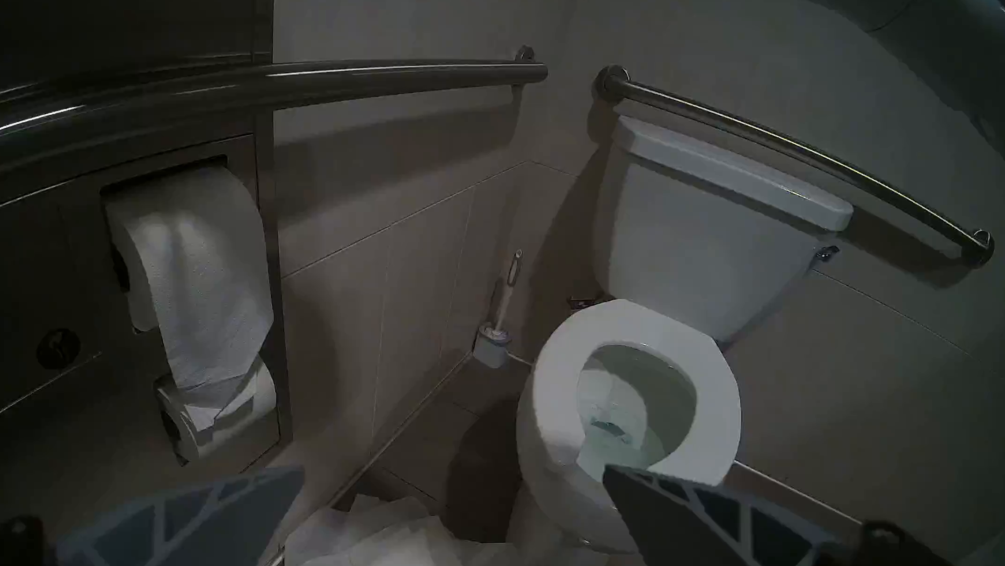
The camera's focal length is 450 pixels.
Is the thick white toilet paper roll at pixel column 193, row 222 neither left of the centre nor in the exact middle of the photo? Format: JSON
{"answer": "no"}
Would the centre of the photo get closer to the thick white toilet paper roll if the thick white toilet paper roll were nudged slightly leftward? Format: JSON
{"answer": "no"}
